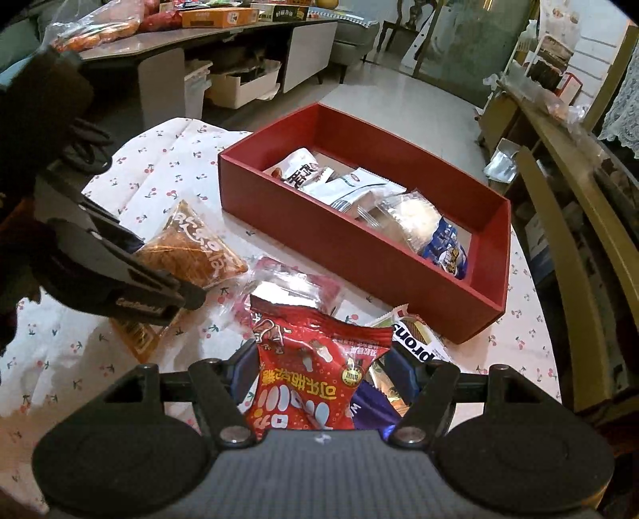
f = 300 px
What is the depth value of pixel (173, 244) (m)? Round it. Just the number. 0.19
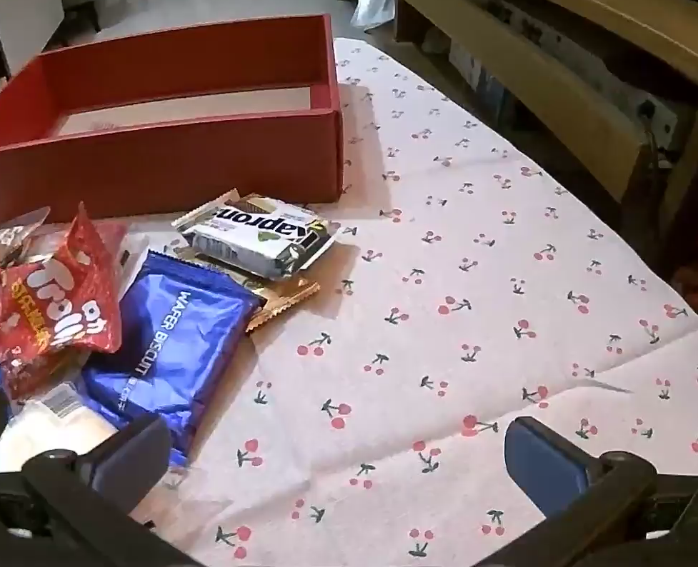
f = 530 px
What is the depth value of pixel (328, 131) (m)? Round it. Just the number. 0.30
